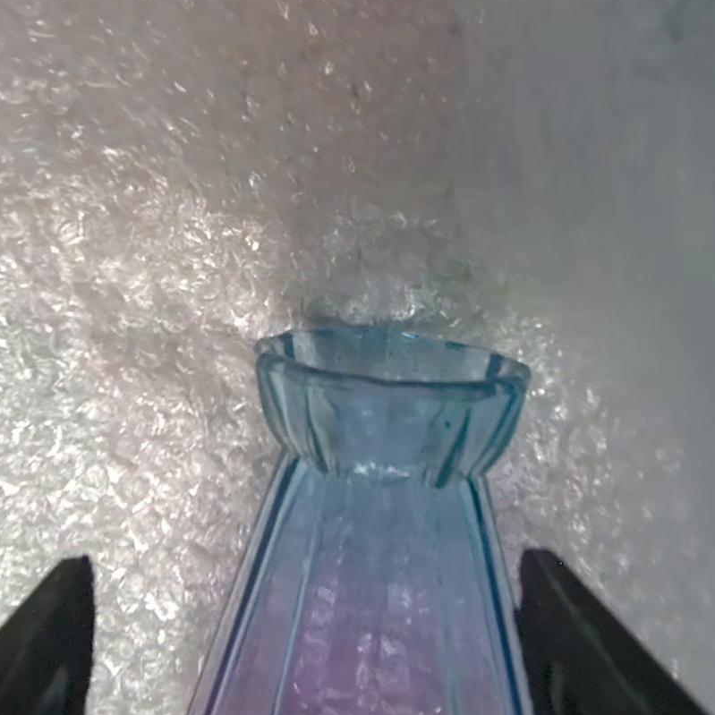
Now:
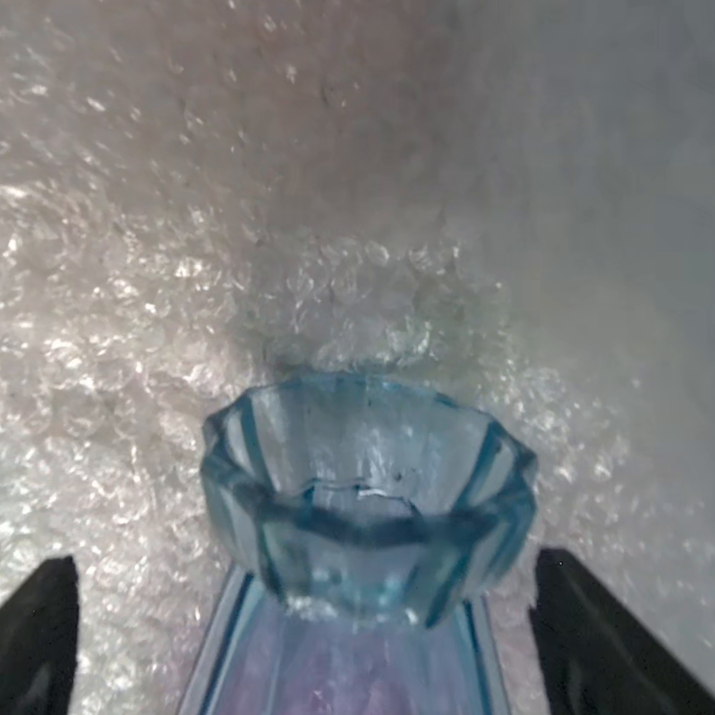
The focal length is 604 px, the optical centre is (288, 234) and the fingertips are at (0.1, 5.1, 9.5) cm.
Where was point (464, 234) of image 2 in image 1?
[469, 204]
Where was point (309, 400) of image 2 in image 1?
[339, 348]
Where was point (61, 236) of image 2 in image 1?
[147, 190]
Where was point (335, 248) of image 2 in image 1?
[362, 212]
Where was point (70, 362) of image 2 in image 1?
[143, 303]
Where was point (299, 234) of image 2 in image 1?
[333, 199]
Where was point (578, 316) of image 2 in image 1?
[564, 282]
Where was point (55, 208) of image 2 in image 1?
[144, 167]
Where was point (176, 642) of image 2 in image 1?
[219, 571]
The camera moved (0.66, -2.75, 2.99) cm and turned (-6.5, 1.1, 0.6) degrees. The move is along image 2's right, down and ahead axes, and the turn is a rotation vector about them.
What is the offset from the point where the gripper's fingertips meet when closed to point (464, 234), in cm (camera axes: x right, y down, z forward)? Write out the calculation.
Match in image 1: (469, 204)
Lens distortion: small
Corrected for the turn = (469, 204) rotated by (6.5, -1.1, -0.6) degrees = (458, 133)
Parallax in y = 133 - 234 = -101 px
Pixels from centre = 133 - 234 = -101 px
Depth = (focal length · move down - pixels from centre · move ahead) / parallax = (604 · (-2.75) - (-101) · 2.99) / (-101) = (-1661 - (-301.99)) / (-101) = -1359.01 / (-101) = 13.5 cm
Right of the camera = (x - centre x) · depth / focal length = (464 - 288) · 13.5 / 604 = 3.9 cm
Down from the camera = (y - centre y) · depth / focal length = (234 - 234) · 13.5 / 604 = 0.0 cm
From the fingertips = (right, down, depth) - fingertips = (3.9, 0.0, 13.5) - (0.1, 5.1, 9.5) = (3.8, -5.1, 4.0) cm
Is that point where the fingertips would close? no
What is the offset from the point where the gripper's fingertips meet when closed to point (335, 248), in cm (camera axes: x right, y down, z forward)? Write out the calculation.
Match in image 1: (362, 212)
Lens distortion: small
Corrected for the turn = (362, 212) rotated by (6.5, -1.1, -0.6) degrees = (350, 142)
Parallax in y = 142 - 248 = -106 px
Pixels from centre = 142 - 234 = -92 px
Depth = (focal length · move down - pixels from centre · move ahead) / parallax = (604 · (-2.75) - (-92) · 2.99) / (-106) = (-1661 - (-275.08)) / (-106) = -1385.92 / (-106) = 13.1 cm
Right of the camera = (x - centre x) · depth / focal length = (335 - 288) · 13.1 / 604 = 1.0 cm
Down from the camera = (y - centre y) · depth / focal length = (248 - 234) · 13.1 / 604 = 0.3 cm
From the fingertips = (right, down, depth) - fingertips = (1.0, 0.3, 13.1) - (0.1, 5.1, 9.5) = (0.9, -4.8, 3.6) cm
Is that point where the fingertips would close? no
